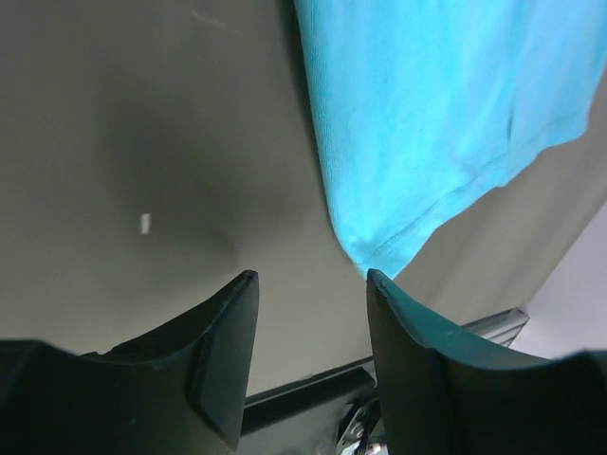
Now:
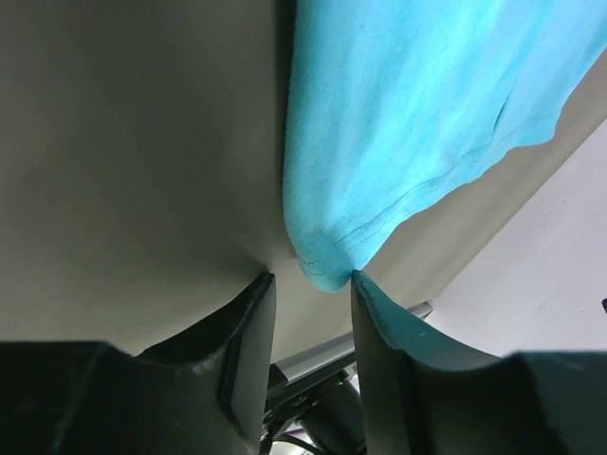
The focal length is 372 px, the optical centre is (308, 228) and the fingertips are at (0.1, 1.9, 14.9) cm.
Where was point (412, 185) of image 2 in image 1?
[438, 196]
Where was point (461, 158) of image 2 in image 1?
[483, 168]
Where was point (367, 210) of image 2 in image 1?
[401, 220]
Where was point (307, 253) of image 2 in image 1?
[355, 257]
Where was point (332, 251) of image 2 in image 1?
[376, 254]
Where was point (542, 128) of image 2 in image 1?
[569, 126]
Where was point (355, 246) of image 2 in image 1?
[395, 249]
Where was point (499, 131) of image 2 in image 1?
[515, 140]
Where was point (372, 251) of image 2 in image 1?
[412, 252]
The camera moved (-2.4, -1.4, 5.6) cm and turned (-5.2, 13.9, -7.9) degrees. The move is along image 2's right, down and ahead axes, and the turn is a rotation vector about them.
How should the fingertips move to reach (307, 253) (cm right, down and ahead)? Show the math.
In image 1: (355, 257)
Lens distortion: small
With the camera's turn undone = (355, 257) rotated by (5.2, -13.9, 7.9) degrees = (262, 223)
Parallax in x = 262 - 307 = -45 px
Pixels from centre = 262 - 308 = -46 px
Depth = (focal length * move right - pixels from centre * move ahead) / parallax = (372 * (-2.4) - (-46) * 5.6) / (-45) = (-892.8 - (-257.6)) / (-45) = -635.2 / (-45) = 14.1 cm
Right of the camera = (x - centre x) * depth / focal length = (307 - 308) * 14.1 / 372 = 0.0 cm
Down from the camera = (y - centre y) * depth / focal length = (253 - 228) * 14.1 / 372 = 0.9 cm
Offset = (right, down, depth) - fingertips = (0.0, 0.9, 14.1) - (0.1, 1.9, 14.9) = (-0.1, -1.0, -0.8) cm
Between the fingers? maybe
